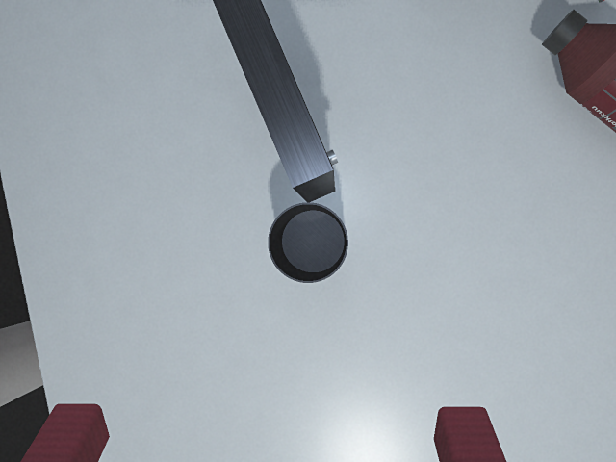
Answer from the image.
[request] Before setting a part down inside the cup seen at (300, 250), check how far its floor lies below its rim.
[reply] Around 6 cm
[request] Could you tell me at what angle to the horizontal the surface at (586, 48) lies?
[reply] Around 43 deg
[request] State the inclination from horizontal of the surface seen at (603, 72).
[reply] Around 39 deg
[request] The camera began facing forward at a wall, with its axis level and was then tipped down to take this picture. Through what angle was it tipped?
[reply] Around 86 deg
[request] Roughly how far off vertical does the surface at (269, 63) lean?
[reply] Around 90 deg
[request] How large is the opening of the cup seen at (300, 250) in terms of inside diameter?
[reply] Around 5 cm
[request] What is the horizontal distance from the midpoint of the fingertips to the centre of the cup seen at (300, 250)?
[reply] Around 4 cm
